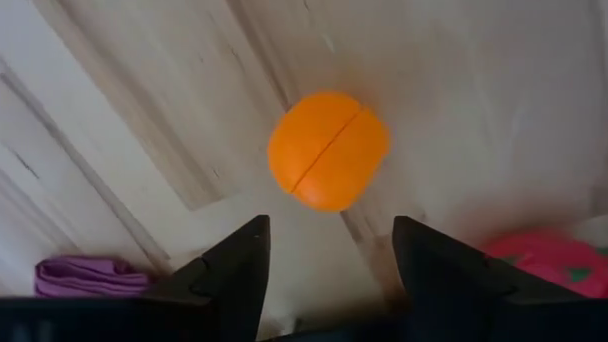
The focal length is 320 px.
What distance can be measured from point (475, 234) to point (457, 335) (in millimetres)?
137

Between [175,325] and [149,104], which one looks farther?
[149,104]

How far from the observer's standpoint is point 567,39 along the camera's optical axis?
0.140 m

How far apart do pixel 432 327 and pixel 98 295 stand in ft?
0.813

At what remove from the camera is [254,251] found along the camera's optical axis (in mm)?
80

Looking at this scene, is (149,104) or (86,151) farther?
(86,151)

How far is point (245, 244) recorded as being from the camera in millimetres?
81

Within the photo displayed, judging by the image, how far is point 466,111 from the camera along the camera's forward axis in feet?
0.524

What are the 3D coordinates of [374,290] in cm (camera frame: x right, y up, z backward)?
(4.9, -8.3, -22.2)

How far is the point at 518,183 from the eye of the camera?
0.563ft

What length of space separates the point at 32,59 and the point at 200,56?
10.4 centimetres

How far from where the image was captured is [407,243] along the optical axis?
0.094m

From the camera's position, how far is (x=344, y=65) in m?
0.160

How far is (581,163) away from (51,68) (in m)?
0.293

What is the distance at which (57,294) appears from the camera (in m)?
0.245

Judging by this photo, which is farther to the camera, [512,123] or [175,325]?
[512,123]

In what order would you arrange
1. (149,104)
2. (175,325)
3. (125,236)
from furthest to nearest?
(125,236), (149,104), (175,325)

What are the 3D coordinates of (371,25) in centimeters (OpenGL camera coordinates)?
(3.1, 6.7, -15.0)

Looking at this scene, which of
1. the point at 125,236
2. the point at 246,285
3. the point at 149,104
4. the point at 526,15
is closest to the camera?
the point at 246,285

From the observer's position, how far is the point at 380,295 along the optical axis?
0.223m

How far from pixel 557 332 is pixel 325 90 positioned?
0.139 metres

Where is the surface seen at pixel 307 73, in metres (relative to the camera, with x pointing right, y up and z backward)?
(0.002, 0.049, -0.164)

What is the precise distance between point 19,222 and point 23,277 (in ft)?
0.225
